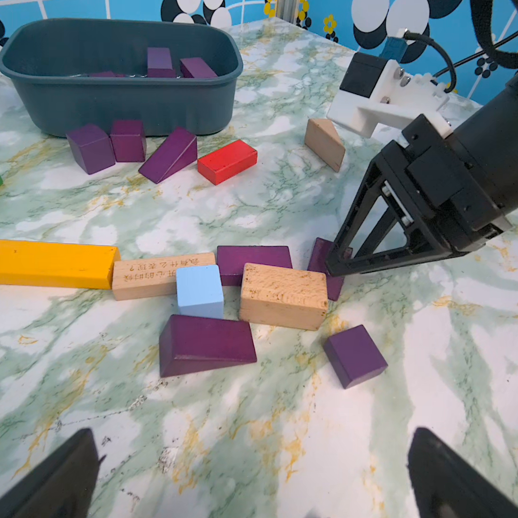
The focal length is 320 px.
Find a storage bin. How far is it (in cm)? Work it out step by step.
Position in the image: (121, 105)
Opposite edges: (9, 77), (239, 75)
Size in pixels = √((239 − 9)² + (77 − 75)²) = 230 px
True size ≈ 21.8 cm
Depth = focal length × true size ÷ size in pixels = 320 × 21.8 ÷ 230 = 30.3 cm
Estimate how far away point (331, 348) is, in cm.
21.7
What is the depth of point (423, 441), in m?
0.088
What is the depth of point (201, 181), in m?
0.333
